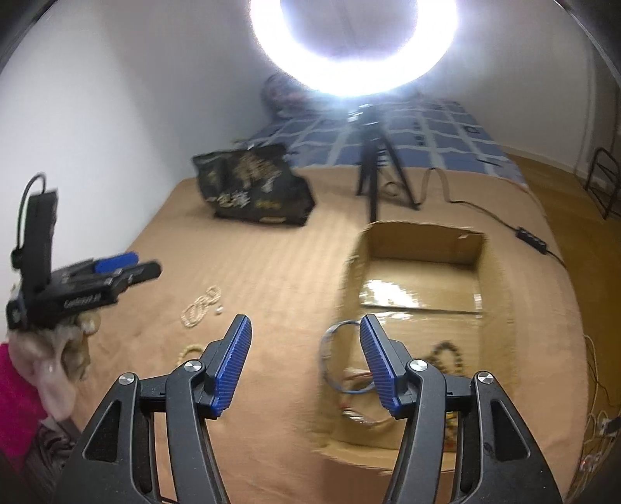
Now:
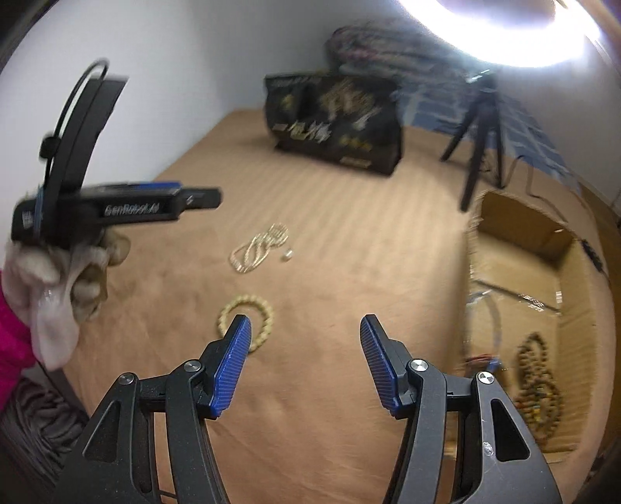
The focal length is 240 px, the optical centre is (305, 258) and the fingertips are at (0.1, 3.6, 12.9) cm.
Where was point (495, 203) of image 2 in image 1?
[384, 231]
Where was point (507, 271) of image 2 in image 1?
[410, 289]
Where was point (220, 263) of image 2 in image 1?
[175, 321]
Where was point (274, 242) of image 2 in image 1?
[211, 301]
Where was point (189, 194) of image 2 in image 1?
[129, 274]
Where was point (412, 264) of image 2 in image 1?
[314, 302]
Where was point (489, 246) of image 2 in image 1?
[387, 270]
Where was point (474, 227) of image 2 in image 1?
[348, 263]
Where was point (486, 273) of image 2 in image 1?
[385, 296]
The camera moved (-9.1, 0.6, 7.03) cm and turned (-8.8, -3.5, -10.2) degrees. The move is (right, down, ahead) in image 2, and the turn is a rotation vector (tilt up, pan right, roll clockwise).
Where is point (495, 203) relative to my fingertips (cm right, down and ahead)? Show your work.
In image 1: (384, 231)
Lens distortion: too large to triangulate
Depth by eye ≈ 20.5 cm
Right of the camera ≈ 21.7 cm
Down from the camera ≈ -6.2 cm
From the fingertips = (right, down, depth) − fingertips = (21.7, -6.2, 20.5) − (0.1, 3.6, 12.9) = (21.6, -9.8, 7.6) cm
If I closed now, would that point be between the fingertips? no
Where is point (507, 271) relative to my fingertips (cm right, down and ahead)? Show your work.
In image 1: (410, 289)
Lens distortion: too large to triangulate
Depth by eye ≈ 20.2 cm
Right of the camera ≈ 23.2 cm
Down from the camera ≈ 1.6 cm
From the fingertips = (right, down, depth) − fingertips = (23.2, 1.6, 20.2) − (0.1, 3.6, 12.9) = (23.1, -2.0, 7.3) cm
If I closed now, would that point be between the fingertips? no
